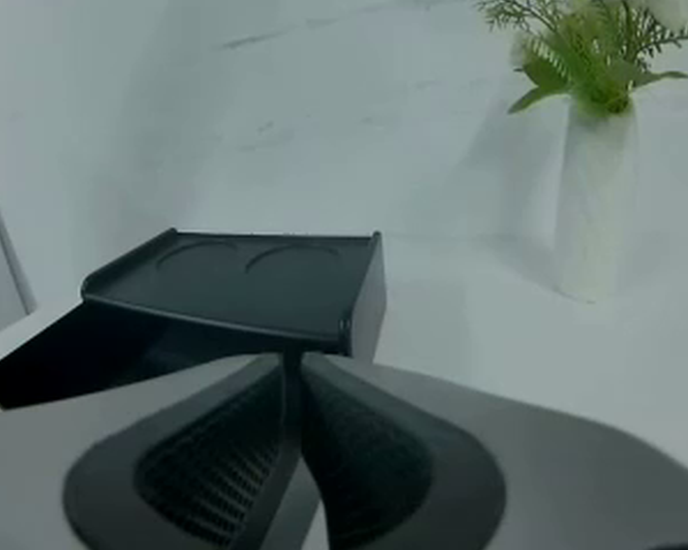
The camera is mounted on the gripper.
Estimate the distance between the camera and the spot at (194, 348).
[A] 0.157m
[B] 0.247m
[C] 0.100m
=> B
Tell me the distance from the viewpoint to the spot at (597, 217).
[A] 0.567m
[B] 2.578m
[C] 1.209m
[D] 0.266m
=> D
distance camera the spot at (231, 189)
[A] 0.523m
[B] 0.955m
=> A
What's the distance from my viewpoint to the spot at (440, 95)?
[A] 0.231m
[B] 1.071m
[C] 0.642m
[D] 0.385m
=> D
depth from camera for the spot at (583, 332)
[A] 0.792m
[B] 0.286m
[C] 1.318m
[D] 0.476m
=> B
